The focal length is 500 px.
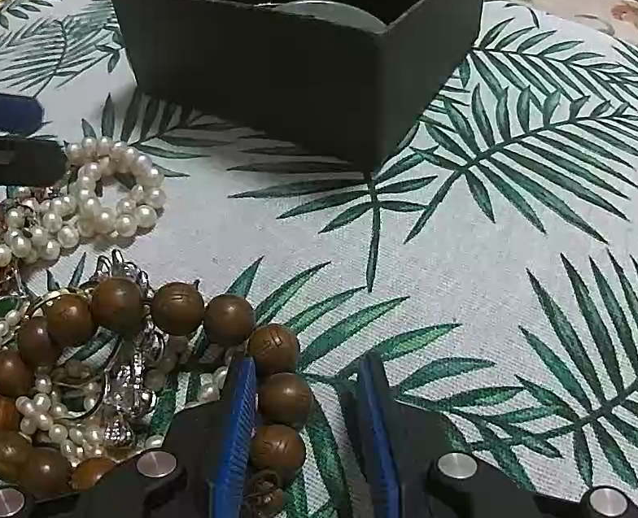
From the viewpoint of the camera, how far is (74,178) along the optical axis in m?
0.180

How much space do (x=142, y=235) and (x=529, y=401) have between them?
0.133 m

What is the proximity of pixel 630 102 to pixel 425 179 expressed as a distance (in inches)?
5.37

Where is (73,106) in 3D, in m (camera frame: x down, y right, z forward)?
(-0.076, -0.122, 0.221)

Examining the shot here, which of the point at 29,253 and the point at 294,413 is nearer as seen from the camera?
the point at 294,413

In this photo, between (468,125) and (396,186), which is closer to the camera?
(396,186)

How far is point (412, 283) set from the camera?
0.493 feet

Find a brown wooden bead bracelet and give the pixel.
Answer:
[146, 374]

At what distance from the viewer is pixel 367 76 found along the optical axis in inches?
5.85

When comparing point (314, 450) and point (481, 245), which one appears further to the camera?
point (481, 245)

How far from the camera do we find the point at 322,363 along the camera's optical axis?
13.5cm

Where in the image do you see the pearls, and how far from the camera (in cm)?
[96, 202], 16.5 cm

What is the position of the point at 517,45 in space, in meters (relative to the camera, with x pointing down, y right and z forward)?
(-0.117, 0.110, 0.244)

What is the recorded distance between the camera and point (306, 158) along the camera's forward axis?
18.7 cm

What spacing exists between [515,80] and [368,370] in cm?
17.8

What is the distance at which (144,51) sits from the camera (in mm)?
196

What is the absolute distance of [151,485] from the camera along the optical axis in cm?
7.2

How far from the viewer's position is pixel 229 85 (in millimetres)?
186
